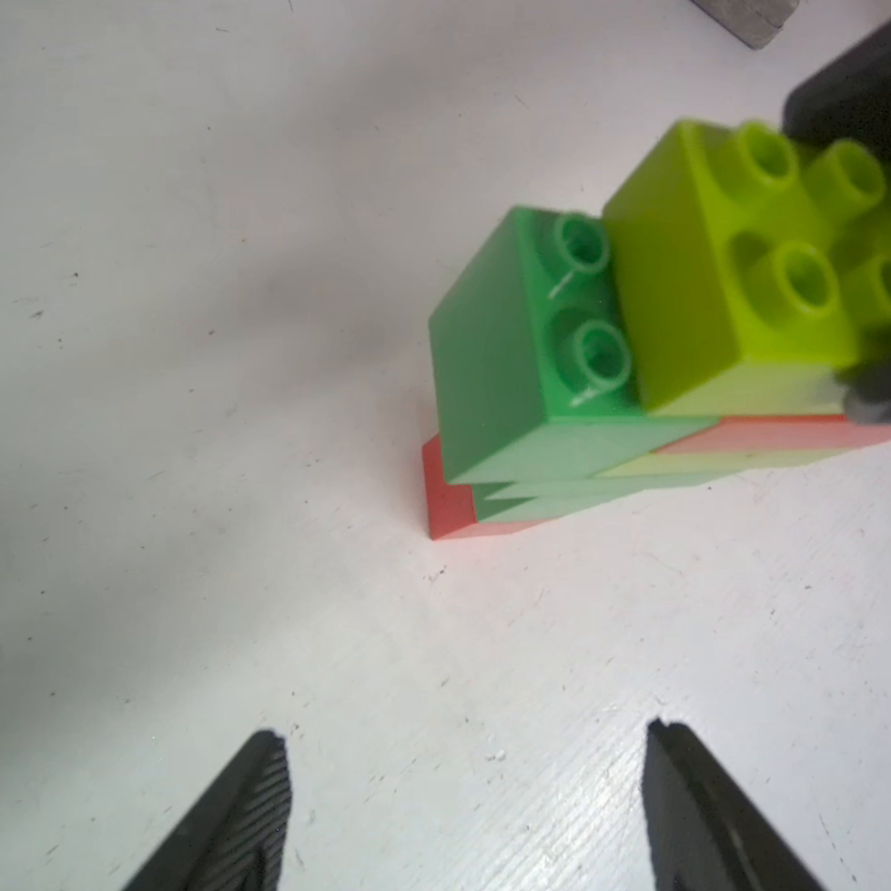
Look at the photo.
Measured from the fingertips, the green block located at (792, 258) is 3.2 in away.
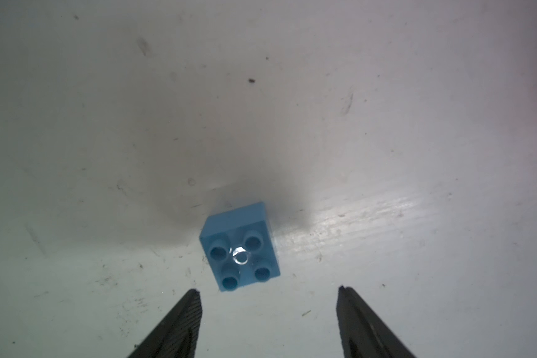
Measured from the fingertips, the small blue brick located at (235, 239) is 1.2 in away.
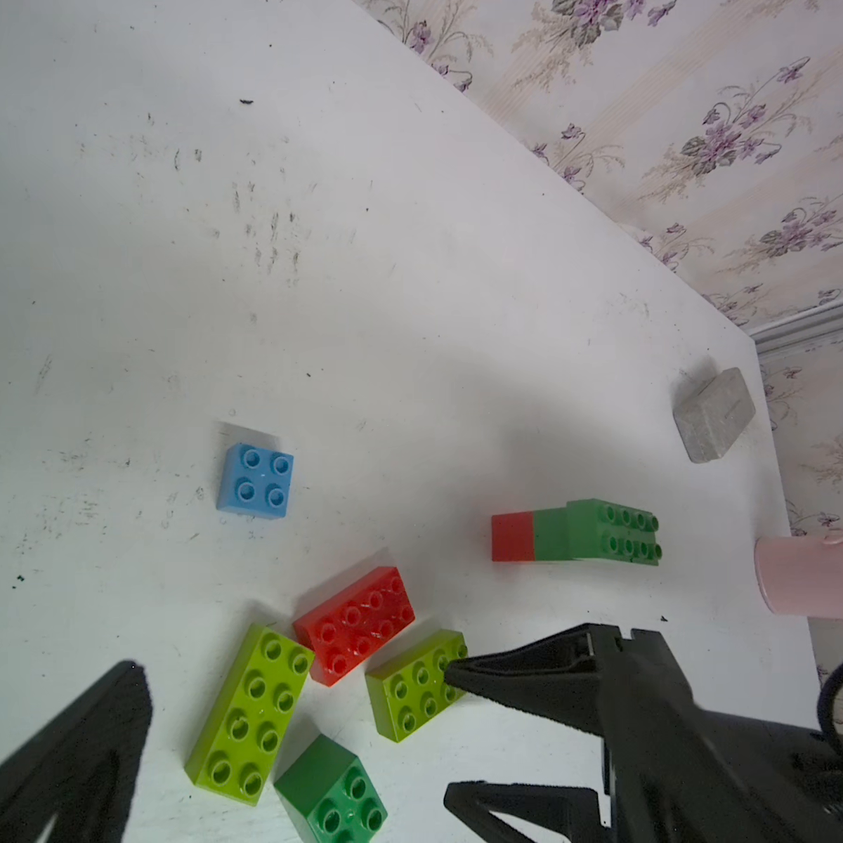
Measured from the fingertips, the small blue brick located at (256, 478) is 6.4 in away.
